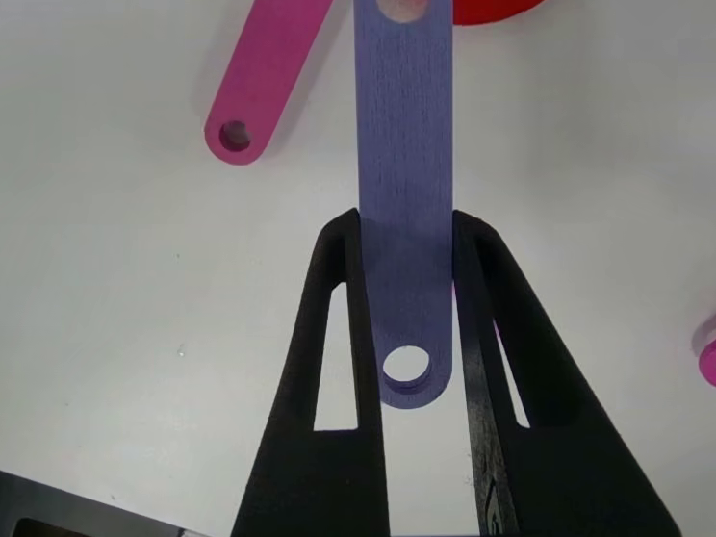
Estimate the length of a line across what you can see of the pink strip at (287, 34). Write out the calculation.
Physical size: about 1.8 cm
Edge pixels: (247, 16), (312, 46)
Size in the image = sqrt((312 - 247)^2 + (46 - 16)^2) = 72 px
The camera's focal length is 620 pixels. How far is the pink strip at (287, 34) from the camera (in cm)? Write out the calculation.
Depth = focal length * physical size / size in the image = 620 * 1.8 / 72 = 15.5 cm
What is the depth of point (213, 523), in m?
0.25
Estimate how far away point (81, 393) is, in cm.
21.9
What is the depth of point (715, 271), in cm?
20.1
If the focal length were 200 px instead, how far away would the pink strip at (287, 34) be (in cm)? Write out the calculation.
Depth = focal length * physical size / size in the image = 200 * 1.8 / 72 = 5.0 cm
